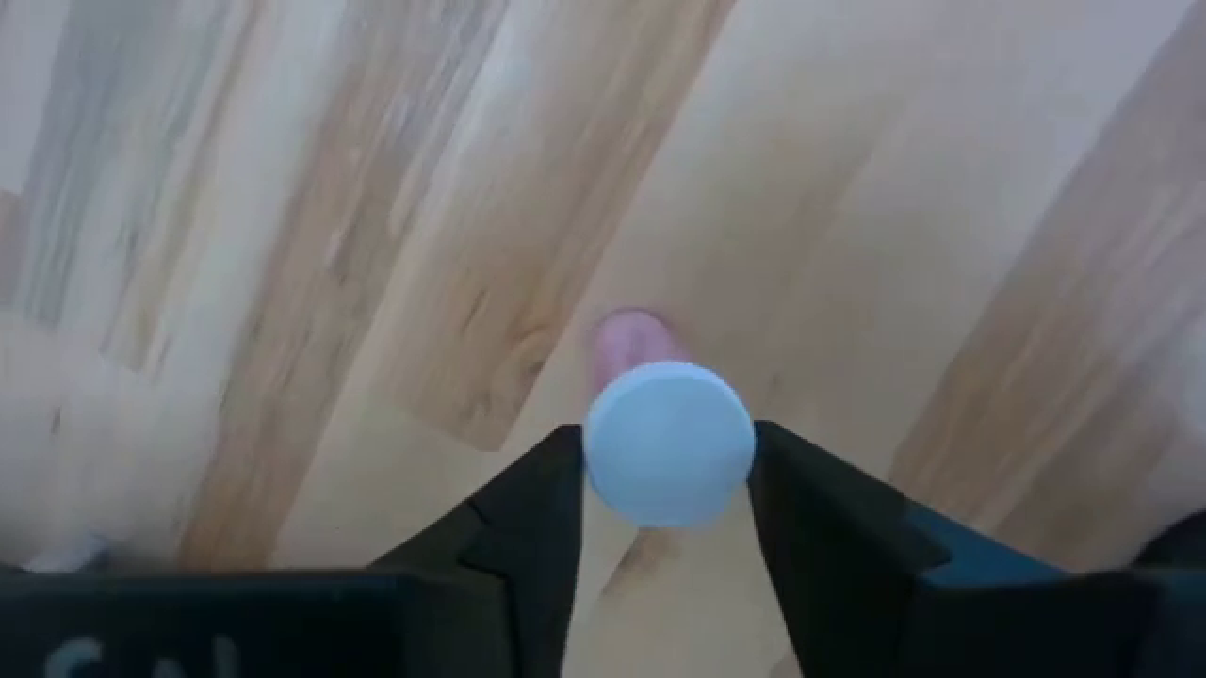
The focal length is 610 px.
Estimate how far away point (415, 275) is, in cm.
15.0
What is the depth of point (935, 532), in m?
0.066
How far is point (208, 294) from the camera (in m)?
0.152
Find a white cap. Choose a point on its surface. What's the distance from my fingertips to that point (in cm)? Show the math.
Where the fingertips would meet: pixel (665, 452), depth: about 11.0 cm
White cap: pixel (668, 435), depth: about 9.4 cm
Ahead = object depth - fingertip depth = 9.4 - 11.0 = -1.6 cm
Right of the fingertips: about -0.1 cm
Down from the fingertips: about -0.5 cm
Straight-line distance = sqrt(ahead^2 + right^2 + down^2) = sqrt((-1.6)^2 + (-0.1)^2 + (-0.5)^2) = 1.7 cm
